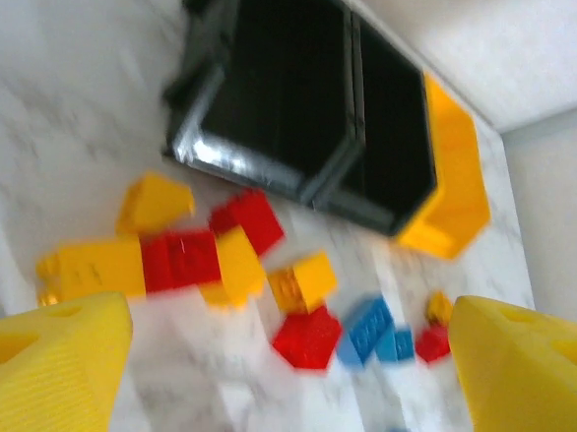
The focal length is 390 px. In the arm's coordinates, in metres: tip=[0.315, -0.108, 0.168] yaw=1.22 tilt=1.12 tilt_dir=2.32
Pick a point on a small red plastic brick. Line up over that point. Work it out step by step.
Small red plastic brick: at (249, 211)
Where the gripper would land: (86, 334)
Gap right in the picture ≈ 0.078 m
Gap up in the picture ≈ 0.082 m
Picture right, in the arm's axes = (cos(yaw), sin(yaw)) = (cos(1.22), sin(1.22)) = (0.344, 0.939)
Picture up, in the arm's axes = (-sin(yaw), cos(yaw)) = (-0.939, 0.344)
Move = gap right * picture right + gap up * picture up = 0.078 * (0.344, 0.939) + 0.082 * (-0.939, 0.344) = (-0.050, 0.101) m
New position = tip + move = (0.315, -0.108) + (-0.050, 0.101) = (0.265, -0.007) m
Distance to move = sqrt((-0.050)^2 + 0.101^2) = 0.113 m
Lined up before moving (within 0.02 m)? 0.113 >= 0.02, so no
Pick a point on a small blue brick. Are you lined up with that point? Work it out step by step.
Small blue brick: at (404, 343)
Where the gripper would land: (86, 334)
Gap right in the picture ≈ 0.268 m
Gap up in the picture ≈ 0.006 m, after correcting for the viewing angle (in raw pixels, the point is below the landing spot)
Picture right, in the arm's axes = (cos(yaw), sin(yaw)) = (cos(1.22), sin(1.22)) = (0.344, 0.939)
Picture up, in the arm's axes = (-sin(yaw), cos(yaw)) = (-0.939, 0.344)
Move = gap right * picture right + gap up * picture up = 0.268 * (0.344, 0.939) + 0.006 * (-0.939, 0.344) = (0.087, 0.254) m
New position = tip + move = (0.315, -0.108) + (0.087, 0.254) = (0.402, 0.146) m
Distance to move = sqrt(0.087^2 + 0.254^2) = 0.268 m
Lined up (within 0.02 m)? 0.268 >= 0.02, so no
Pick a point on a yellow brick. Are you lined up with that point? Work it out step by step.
Yellow brick: at (157, 200)
Where the gripper would land: (86, 334)
Gap right in the picture ≈ 0.013 m
Gap up in the picture ≈ 0.071 m
Picture right, in the arm's axes = (cos(yaw), sin(yaw)) = (cos(1.22), sin(1.22)) = (0.344, 0.939)
Picture up, in the arm's axes = (-sin(yaw), cos(yaw)) = (-0.939, 0.344)
Move = gap right * picture right + gap up * picture up = 0.013 * (0.344, 0.939) + 0.071 * (-0.939, 0.344) = (-0.062, 0.037) m
New position = tip + move = (0.315, -0.108) + (-0.062, 0.037) = (0.253, -0.071) m
Distance to move = sqrt((-0.062)^2 + 0.037^2) = 0.072 m
Lined up (within 0.02 m)? 0.072 >= 0.02, so no
